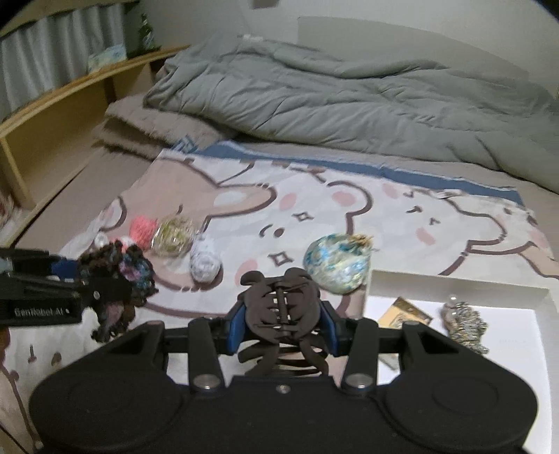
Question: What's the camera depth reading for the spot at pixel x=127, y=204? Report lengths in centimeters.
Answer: approx. 49.0 centimeters

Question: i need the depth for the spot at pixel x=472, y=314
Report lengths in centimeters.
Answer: approx. 25.7 centimeters

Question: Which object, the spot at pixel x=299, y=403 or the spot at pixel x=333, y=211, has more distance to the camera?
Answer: the spot at pixel x=333, y=211

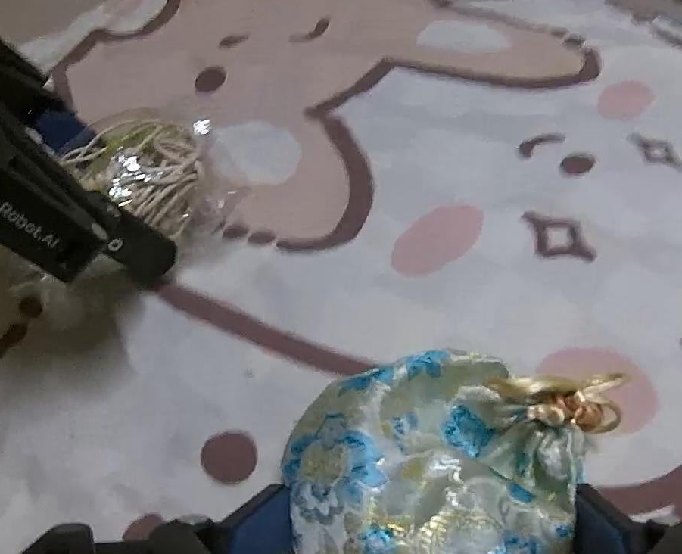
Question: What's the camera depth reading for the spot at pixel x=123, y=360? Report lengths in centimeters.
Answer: approx. 22.2 centimeters

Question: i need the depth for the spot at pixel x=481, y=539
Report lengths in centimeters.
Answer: approx. 11.3 centimeters

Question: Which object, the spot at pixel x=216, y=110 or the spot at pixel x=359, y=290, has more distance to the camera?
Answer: the spot at pixel x=216, y=110

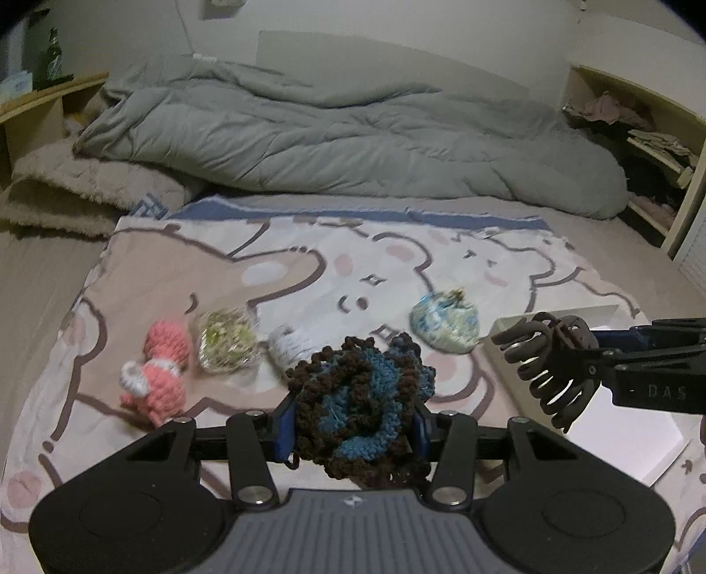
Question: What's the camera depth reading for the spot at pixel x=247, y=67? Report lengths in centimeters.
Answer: approx. 77.2 centimeters

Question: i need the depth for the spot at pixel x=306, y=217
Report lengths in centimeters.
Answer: approx. 54.4 centimeters

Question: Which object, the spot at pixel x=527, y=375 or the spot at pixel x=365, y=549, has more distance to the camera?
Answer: the spot at pixel x=527, y=375

